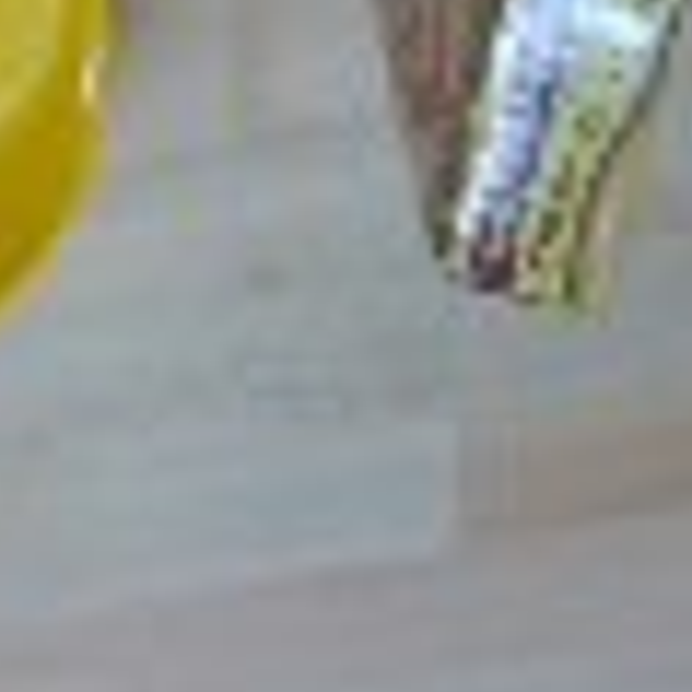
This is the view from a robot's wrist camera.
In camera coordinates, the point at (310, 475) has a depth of 17.2 inches.
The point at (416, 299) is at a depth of 16.6 inches.
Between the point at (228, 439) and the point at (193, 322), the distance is 1.2 inches.
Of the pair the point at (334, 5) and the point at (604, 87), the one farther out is the point at (334, 5).
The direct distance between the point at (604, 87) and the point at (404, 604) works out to 8.2 inches.
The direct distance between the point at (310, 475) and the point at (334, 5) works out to 4.3 inches.
